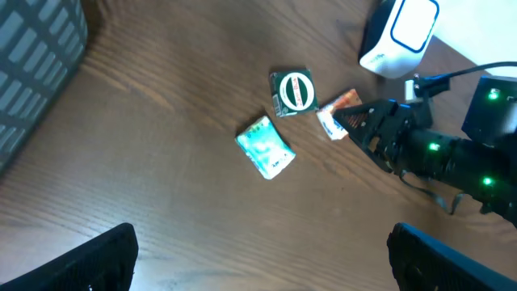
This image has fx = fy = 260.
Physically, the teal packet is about 7.6 centimetres in length.
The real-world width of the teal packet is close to 5.1 centimetres.
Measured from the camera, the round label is 39.2 centimetres away.
